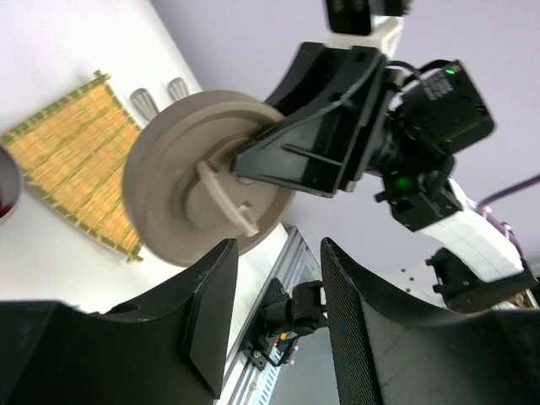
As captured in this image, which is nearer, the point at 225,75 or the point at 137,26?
the point at 137,26

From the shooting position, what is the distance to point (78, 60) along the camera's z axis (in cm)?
50.4

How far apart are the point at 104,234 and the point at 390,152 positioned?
0.37 m

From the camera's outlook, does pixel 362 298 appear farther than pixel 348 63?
No

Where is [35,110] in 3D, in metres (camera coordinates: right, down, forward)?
(-0.309, -0.120, 0.422)

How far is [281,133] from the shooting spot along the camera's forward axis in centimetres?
19.4

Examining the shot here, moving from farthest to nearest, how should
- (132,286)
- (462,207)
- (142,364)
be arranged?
(132,286), (462,207), (142,364)

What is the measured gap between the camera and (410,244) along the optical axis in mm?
866

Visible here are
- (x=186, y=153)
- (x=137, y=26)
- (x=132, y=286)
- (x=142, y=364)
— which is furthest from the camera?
(x=137, y=26)

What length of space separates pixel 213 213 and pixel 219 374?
0.12 metres

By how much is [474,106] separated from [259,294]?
1.784 ft

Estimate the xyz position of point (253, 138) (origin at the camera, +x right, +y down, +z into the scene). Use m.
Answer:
(-0.013, -0.039, 0.200)

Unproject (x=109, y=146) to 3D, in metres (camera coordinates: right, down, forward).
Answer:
(-0.249, -0.086, 0.495)

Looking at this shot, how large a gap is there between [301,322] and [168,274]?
253mm

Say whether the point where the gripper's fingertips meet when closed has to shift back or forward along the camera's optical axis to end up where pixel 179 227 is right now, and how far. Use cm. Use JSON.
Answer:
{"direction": "forward", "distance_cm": 5.0}

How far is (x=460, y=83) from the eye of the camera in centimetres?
25.0

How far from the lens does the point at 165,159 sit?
6.81 inches

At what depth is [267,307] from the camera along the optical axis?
66.3 centimetres

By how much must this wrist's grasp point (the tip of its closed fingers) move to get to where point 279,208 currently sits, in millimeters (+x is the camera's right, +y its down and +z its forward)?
(3, -15, 90)

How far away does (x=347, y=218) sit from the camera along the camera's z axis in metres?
0.88

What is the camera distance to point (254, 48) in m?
0.74

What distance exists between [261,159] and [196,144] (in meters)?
0.04

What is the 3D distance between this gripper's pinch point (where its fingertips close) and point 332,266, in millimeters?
45

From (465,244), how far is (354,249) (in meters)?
0.53

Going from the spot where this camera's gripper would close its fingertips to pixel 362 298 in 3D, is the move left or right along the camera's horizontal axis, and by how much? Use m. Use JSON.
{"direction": "right", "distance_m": 0.021}

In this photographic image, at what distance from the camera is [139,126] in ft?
1.83

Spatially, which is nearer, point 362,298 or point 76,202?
point 362,298
